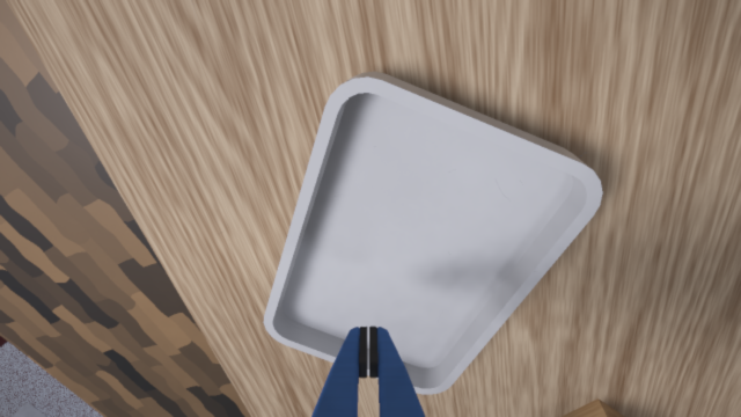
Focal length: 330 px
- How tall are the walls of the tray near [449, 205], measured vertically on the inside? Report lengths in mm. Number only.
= 11
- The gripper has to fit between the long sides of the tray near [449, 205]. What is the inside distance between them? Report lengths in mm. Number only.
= 83
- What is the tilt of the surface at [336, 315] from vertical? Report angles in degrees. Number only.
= 90
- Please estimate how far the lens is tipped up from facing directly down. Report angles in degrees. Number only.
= 29
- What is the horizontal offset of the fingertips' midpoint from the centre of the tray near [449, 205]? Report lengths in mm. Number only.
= 13
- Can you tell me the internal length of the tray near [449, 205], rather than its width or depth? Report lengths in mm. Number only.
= 117
